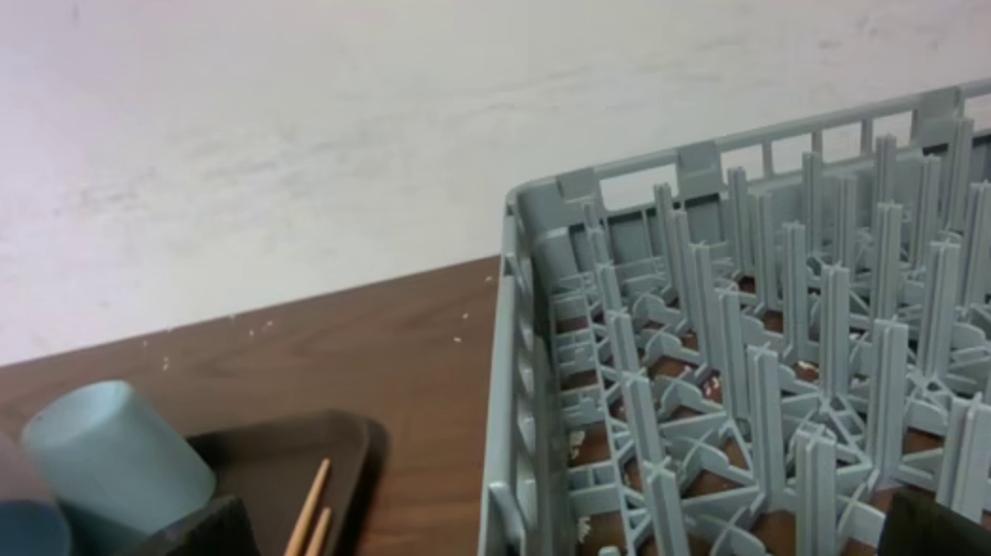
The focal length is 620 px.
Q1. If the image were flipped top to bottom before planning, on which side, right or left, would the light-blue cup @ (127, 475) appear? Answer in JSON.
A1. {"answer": "left"}

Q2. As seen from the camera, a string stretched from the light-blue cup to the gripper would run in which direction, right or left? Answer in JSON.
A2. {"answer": "right"}

